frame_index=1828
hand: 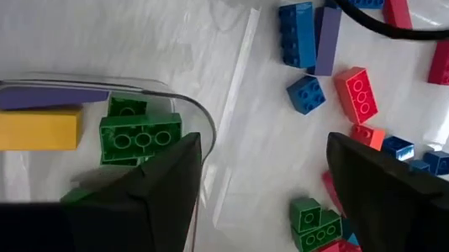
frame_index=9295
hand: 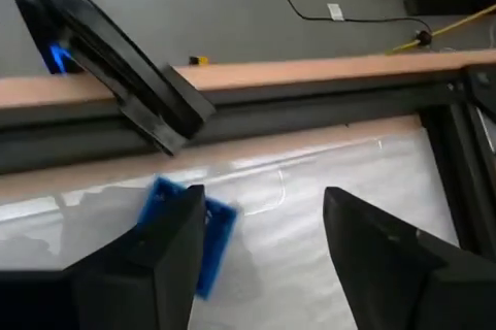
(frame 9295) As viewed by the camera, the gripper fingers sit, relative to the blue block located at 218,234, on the right.
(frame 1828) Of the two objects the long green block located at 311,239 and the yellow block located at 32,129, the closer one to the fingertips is the yellow block.
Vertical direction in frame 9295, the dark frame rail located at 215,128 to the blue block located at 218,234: down.
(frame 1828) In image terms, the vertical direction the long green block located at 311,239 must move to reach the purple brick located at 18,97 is up.
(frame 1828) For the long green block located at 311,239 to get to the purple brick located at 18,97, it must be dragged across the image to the left.
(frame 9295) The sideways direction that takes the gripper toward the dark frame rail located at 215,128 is left.
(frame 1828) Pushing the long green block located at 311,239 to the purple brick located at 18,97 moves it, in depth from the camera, closer
